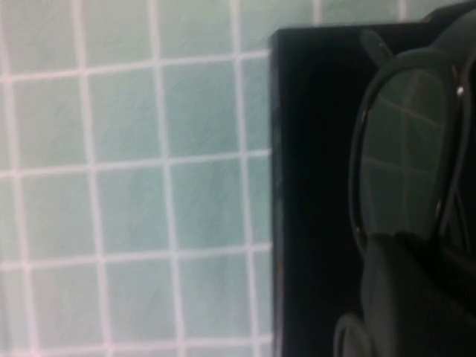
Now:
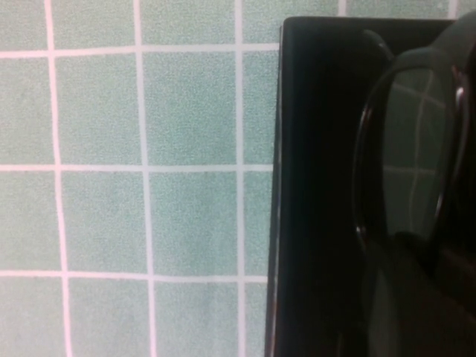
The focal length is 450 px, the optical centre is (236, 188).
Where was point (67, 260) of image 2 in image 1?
[102, 245]
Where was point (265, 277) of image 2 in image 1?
[268, 244]
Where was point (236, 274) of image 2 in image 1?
[244, 244]
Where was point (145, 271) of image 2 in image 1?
[169, 249]
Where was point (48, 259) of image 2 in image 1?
[86, 246]
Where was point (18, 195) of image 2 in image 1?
[59, 192]
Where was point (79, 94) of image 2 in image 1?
[107, 104]
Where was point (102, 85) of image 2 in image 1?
[126, 95]
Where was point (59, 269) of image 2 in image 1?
[96, 253]
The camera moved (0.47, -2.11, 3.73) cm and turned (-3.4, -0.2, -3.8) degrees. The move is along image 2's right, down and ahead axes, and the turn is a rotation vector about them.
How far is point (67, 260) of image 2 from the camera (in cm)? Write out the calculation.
Match in image 1: (102, 245)
Lens distortion: small
With the camera's turn undone = (102, 245) rotated by (3.4, 0.2, 3.8) degrees = (102, 209)
Parallax in y = 209 - 260 = -51 px
Pixels from centre = 209 - 188 = 21 px
Depth = (focal length * move down - pixels from centre * move ahead) / parallax = (450 * (-2.11) - 21 * 3.73) / (-51) = (-949.5 - 78.33) / (-51) = -1027.83 / (-51) = 20.2 cm
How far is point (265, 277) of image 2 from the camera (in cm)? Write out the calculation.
Match in image 1: (268, 244)
Lens distortion: small
With the camera's turn undone = (268, 244) rotated by (3.4, 0.2, 3.8) degrees = (267, 219)
Parallax in y = 219 - 277 = -58 px
Pixels from centre = 219 - 188 = 31 px
Depth = (focal length * move down - pixels from centre * move ahead) / parallax = (450 * (-2.11) - 31 * 3.73) / (-58) = (-949.5 - 115.63) / (-58) = -1065.13 / (-58) = 18.4 cm
